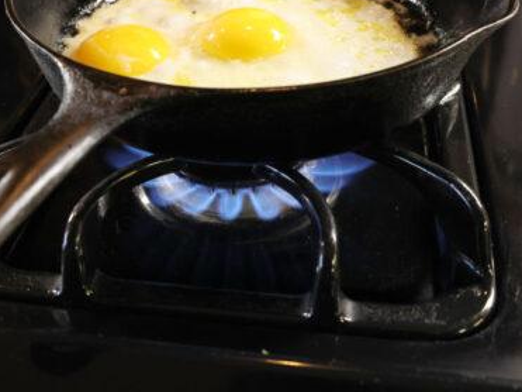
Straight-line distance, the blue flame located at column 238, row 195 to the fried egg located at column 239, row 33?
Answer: Around 6.9 centimetres.
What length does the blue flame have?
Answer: Around 9.7 centimetres.
